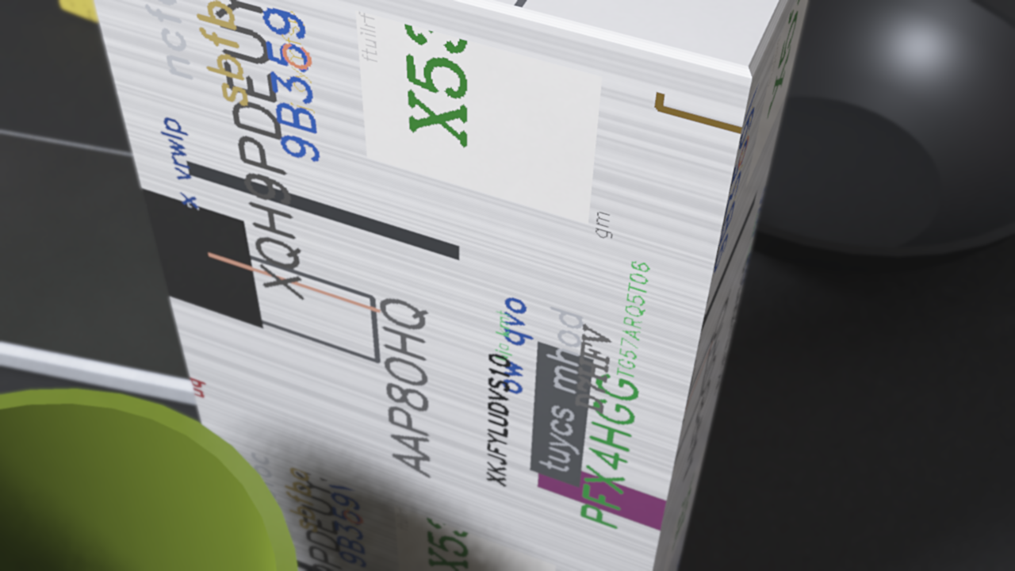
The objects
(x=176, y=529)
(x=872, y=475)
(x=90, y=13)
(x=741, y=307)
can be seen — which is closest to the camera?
(x=176, y=529)

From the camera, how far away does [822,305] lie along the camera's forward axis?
0.34m

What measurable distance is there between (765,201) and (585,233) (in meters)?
0.21

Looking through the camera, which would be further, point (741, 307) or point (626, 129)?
point (741, 307)

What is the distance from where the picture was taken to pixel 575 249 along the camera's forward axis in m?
0.17

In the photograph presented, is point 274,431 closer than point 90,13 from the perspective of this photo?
Yes

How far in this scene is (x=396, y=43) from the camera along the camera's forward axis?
0.515 feet

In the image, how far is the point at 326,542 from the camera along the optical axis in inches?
10.11

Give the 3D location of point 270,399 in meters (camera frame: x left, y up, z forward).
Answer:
(0.042, -0.020, 0.227)

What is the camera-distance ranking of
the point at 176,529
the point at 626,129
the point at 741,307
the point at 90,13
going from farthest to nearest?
the point at 90,13 → the point at 741,307 → the point at 176,529 → the point at 626,129

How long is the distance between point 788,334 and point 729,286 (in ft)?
0.49

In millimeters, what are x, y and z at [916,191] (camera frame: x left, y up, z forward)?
(-117, 27, 366)

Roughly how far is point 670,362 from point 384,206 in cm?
4.5

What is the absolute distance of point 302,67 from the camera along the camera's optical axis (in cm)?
16.6

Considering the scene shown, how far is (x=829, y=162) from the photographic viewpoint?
0.37 metres

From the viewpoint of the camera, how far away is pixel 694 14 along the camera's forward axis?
0.481 feet

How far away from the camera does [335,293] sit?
0.20 meters

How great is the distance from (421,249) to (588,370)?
0.03 metres

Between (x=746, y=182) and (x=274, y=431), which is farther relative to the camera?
(x=274, y=431)

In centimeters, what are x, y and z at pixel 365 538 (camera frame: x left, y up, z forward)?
(2.8, -4.9, 24.9)

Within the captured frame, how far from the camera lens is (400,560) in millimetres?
250

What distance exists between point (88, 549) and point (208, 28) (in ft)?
0.34
